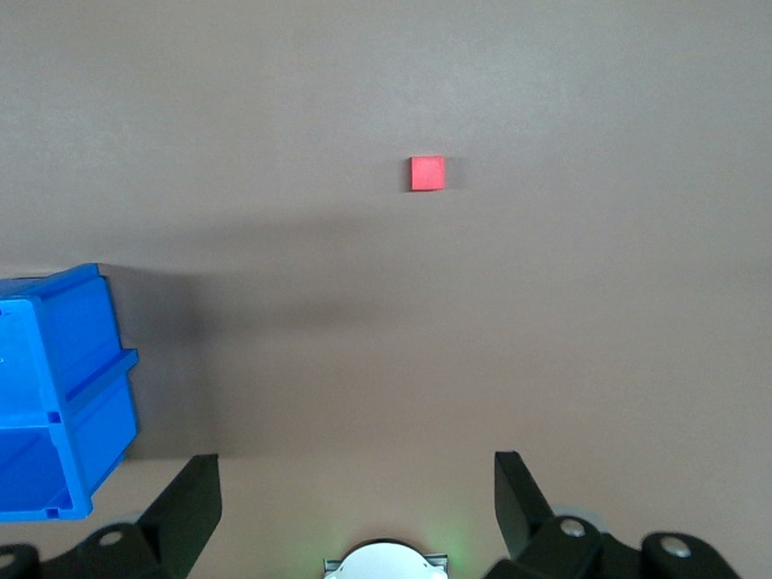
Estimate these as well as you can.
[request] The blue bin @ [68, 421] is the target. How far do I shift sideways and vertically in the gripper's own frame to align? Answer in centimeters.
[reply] Left: 31.1cm; down: 10.7cm.
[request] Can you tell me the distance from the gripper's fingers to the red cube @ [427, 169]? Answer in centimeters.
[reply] Approximately 39.9cm.
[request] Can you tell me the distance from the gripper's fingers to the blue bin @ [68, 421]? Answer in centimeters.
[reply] Approximately 44.3cm.
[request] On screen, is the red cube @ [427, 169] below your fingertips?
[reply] No.
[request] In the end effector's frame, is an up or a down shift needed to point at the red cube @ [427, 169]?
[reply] Up.
